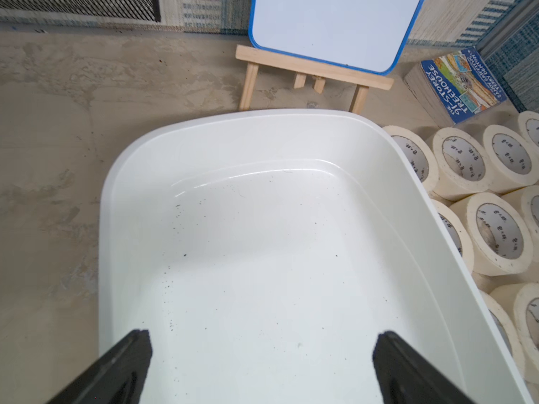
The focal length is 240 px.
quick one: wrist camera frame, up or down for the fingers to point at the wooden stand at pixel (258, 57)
up
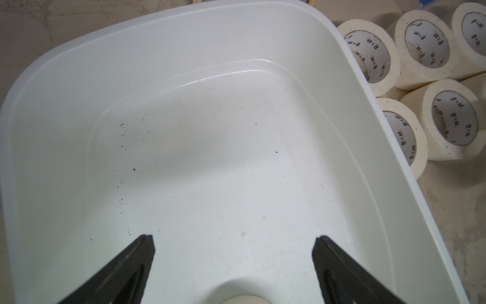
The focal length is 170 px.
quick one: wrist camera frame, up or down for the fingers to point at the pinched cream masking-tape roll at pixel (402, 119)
up
